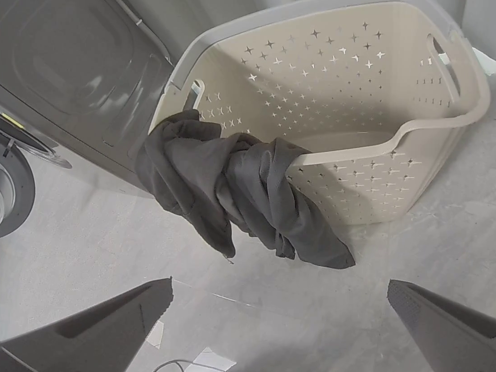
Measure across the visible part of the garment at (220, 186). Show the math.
Real span: about 24.4 cm
Endpoints: (136, 158), (327, 222)
Span in the image = sqrt((327 - 136)^2 + (222 - 158)^2) = 201 px
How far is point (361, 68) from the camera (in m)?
0.395
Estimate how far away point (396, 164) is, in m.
0.229
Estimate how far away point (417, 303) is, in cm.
7.5
